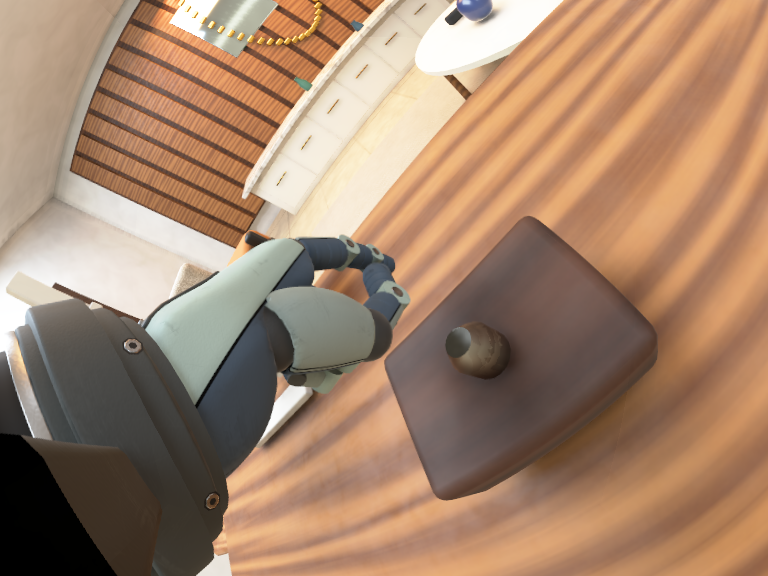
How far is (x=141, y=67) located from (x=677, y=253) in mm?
4137

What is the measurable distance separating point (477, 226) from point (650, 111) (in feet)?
0.644

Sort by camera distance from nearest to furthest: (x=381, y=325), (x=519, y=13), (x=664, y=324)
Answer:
(x=381, y=325) < (x=664, y=324) < (x=519, y=13)

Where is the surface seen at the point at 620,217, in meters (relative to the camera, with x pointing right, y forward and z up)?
(0.166, 0.178, 0.050)

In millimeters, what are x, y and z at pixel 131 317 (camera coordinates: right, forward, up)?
(-2534, 2498, -296)

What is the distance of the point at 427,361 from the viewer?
0.171 m

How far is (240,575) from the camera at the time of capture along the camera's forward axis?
36.3cm

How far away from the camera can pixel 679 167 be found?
14.6 cm

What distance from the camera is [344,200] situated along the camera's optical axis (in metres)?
2.430

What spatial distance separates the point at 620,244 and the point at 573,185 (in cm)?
6.8

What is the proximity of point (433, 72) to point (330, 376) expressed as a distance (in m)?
1.592

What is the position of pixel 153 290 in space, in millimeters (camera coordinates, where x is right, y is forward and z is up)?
(-2732, 3105, -30)

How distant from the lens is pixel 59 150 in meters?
2.198

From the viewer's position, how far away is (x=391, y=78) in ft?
8.668

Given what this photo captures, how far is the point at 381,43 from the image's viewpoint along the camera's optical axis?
7.821 ft

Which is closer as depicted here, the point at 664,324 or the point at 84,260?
the point at 664,324

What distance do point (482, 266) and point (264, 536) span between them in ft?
1.587

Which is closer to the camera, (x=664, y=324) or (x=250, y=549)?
(x=664, y=324)

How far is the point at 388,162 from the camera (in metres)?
2.126

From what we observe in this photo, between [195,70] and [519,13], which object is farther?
[195,70]

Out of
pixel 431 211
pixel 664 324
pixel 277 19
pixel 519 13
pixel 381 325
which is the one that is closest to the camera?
pixel 381 325

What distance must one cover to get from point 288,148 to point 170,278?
2.258m

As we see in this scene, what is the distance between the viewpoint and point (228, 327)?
0.065 meters
